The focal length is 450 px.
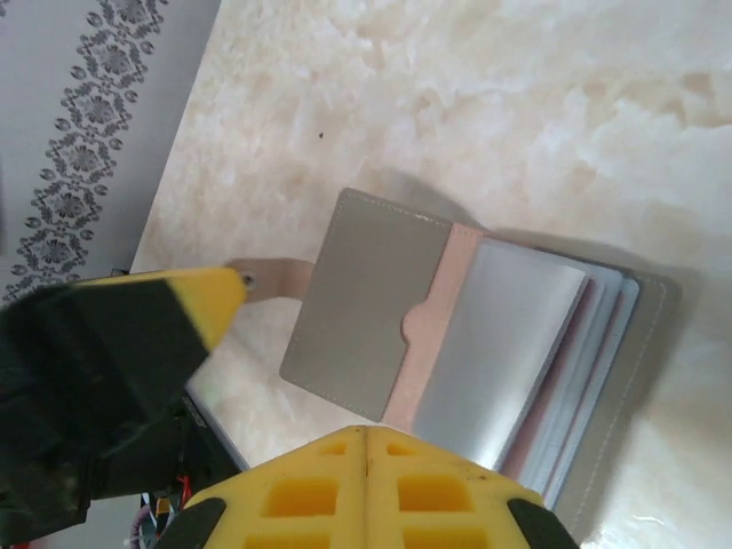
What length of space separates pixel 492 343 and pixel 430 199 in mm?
93

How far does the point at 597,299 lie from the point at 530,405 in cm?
4.6

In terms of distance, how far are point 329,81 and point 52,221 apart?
400mm

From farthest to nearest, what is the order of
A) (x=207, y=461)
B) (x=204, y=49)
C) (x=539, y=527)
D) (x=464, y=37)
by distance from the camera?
(x=204, y=49), (x=207, y=461), (x=464, y=37), (x=539, y=527)

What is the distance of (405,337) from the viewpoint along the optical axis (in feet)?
0.692

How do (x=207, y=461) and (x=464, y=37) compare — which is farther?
(x=207, y=461)

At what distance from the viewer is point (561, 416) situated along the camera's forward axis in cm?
16.6

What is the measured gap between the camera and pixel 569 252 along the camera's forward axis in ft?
0.607

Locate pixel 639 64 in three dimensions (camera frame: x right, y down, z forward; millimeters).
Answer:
(110, -86, 179)

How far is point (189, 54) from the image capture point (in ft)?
1.801

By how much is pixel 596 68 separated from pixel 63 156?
54.7cm

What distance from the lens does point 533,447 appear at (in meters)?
0.168

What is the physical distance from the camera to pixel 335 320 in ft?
0.738

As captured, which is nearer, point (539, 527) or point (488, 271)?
point (539, 527)

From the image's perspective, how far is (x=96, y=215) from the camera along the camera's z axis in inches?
21.57

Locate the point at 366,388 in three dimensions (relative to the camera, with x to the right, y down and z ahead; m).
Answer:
(0.000, 0.053, 0.219)

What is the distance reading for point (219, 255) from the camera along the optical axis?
1.289 feet

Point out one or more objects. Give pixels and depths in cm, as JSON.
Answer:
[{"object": "card holder", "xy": [365, 303], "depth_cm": 21.9}]
